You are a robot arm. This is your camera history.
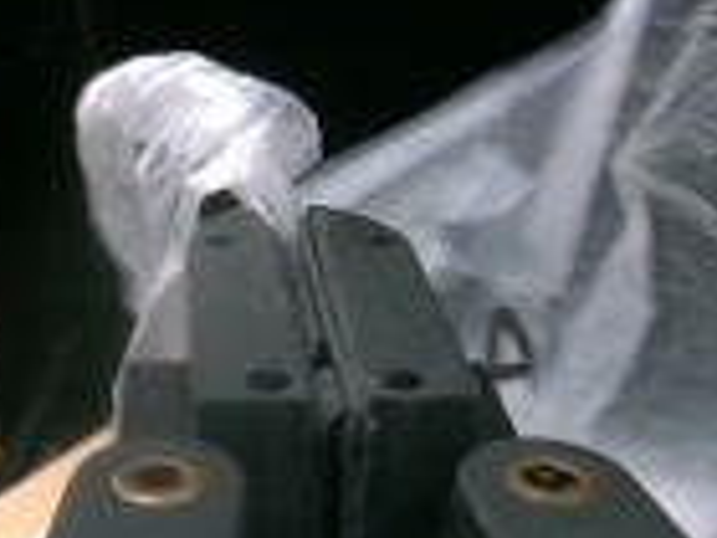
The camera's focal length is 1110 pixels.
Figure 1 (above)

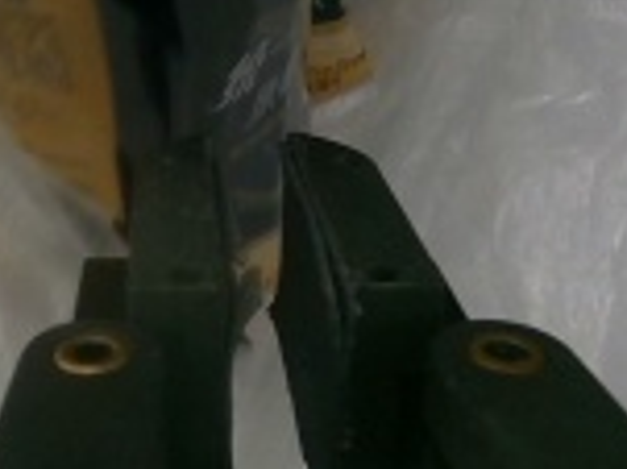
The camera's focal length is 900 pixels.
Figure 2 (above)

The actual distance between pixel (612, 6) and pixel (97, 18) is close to 0.18 meters.
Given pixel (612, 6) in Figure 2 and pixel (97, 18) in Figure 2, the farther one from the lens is pixel (612, 6) in Figure 2.
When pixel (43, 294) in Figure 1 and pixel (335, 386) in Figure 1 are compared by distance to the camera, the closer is pixel (335, 386) in Figure 1.
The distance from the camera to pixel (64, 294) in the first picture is 1.64 meters.
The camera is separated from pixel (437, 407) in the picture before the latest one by 0.08 meters.
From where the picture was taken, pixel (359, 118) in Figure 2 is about 0.19 meters away.
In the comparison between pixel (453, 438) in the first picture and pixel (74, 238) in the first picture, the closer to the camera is pixel (453, 438) in the first picture.
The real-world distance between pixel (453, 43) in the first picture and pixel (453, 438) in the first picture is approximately 1.41 meters.
